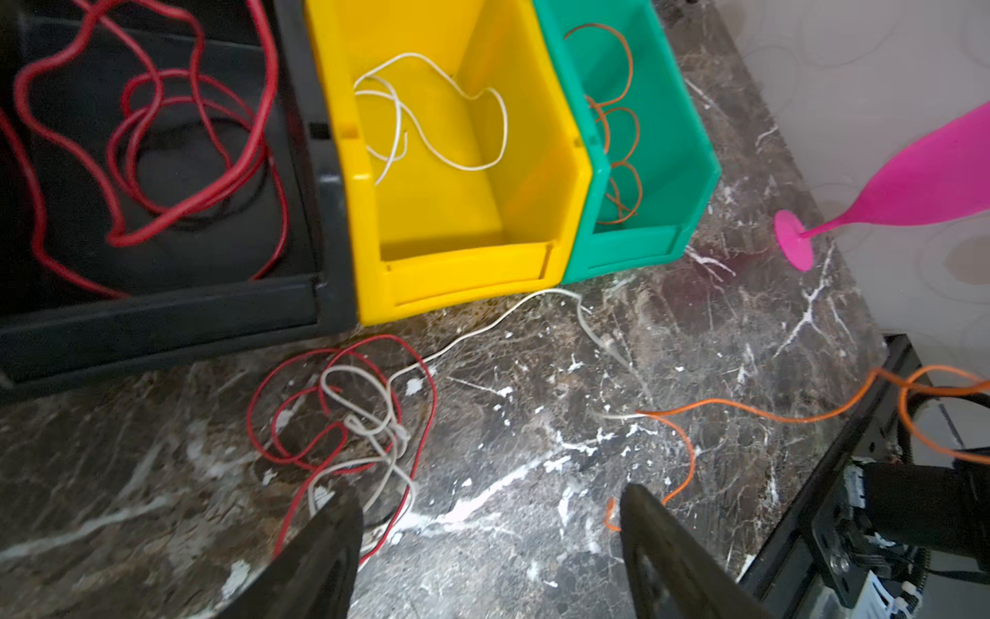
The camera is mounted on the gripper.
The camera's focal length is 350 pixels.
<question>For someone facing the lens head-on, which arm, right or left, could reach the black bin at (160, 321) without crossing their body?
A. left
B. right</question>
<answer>B.</answer>
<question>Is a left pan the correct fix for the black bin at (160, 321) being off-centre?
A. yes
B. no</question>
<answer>A.</answer>
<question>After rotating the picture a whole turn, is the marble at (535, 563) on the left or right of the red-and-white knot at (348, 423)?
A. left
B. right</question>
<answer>B.</answer>
